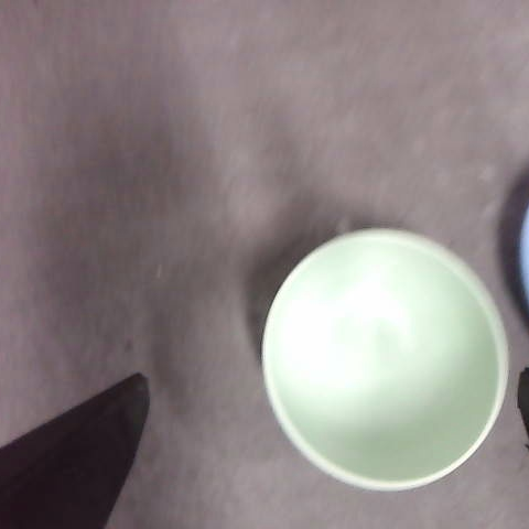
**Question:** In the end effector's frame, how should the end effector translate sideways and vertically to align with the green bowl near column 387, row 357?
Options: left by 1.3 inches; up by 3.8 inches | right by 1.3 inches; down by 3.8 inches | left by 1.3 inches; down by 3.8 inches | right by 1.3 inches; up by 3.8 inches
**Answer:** right by 1.3 inches; down by 3.8 inches

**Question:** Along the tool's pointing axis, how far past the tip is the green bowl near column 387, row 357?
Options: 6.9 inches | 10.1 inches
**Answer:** 6.9 inches

